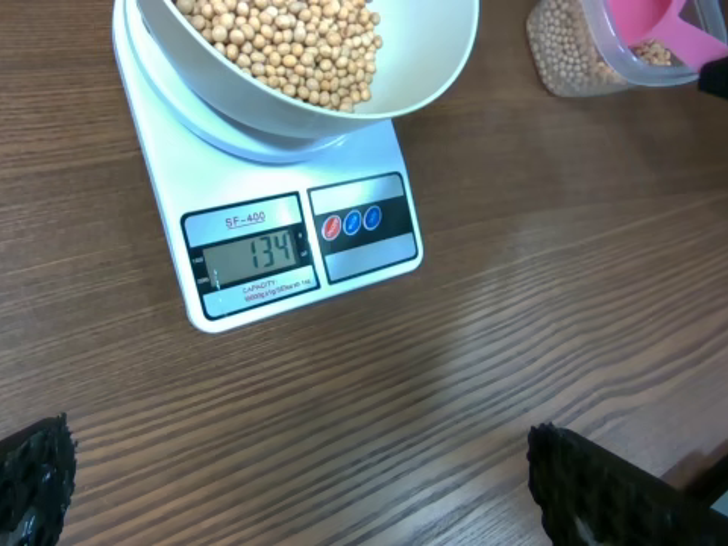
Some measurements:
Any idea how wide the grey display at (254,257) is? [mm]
about 20 millimetres
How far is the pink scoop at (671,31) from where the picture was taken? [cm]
about 33.4 centimetres
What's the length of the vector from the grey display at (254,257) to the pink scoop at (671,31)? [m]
about 0.327 metres
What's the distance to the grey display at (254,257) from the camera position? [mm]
about 260 millimetres
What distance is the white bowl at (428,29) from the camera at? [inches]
about 10.2 inches
